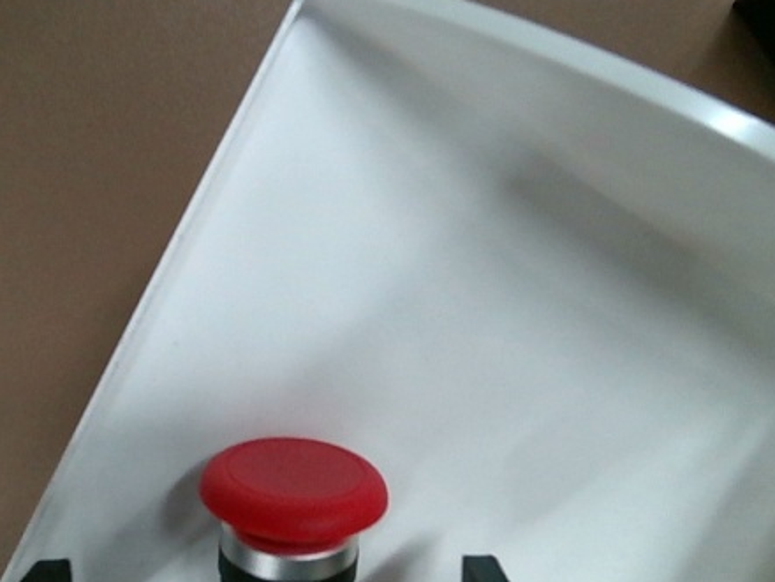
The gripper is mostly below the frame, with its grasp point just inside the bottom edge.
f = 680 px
Query: how far are the fingertips from the button at (x=293, y=575)?
Result: 0.025 metres
